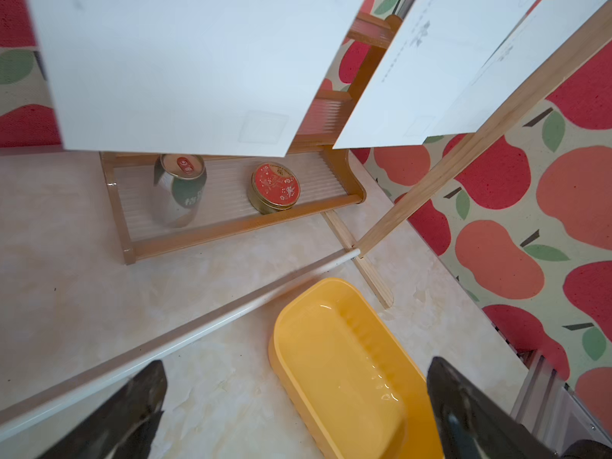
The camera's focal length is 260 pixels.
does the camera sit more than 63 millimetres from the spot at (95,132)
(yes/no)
yes
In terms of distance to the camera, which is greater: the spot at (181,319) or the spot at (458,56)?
the spot at (181,319)
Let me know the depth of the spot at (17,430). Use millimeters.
about 226 millimetres
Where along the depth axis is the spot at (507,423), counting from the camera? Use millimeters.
about 68 millimetres
